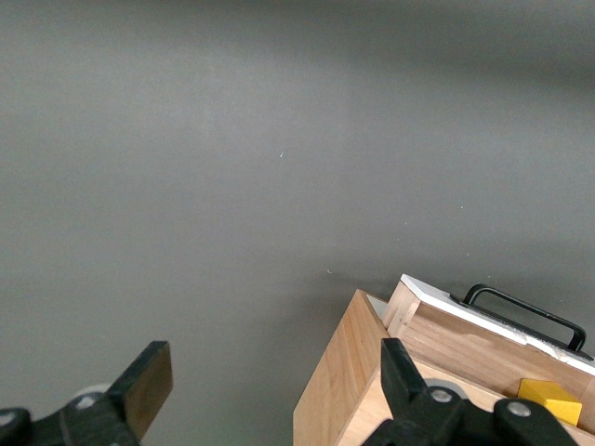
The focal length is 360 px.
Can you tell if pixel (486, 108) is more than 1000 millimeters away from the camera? no
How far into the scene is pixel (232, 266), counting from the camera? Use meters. In camera coordinates, pixel (232, 266) has a depth of 0.595 meters.
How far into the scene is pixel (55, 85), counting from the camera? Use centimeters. Seen from the camera, pixel (55, 85) lies at a depth of 54.1 centimeters.
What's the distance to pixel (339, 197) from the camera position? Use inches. Relative to the camera, pixel (339, 197) sits at a depth of 22.8 inches.
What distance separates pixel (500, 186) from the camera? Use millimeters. Pixel (500, 186) lies at roughly 581 millimeters from the camera.
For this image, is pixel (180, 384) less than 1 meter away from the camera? yes
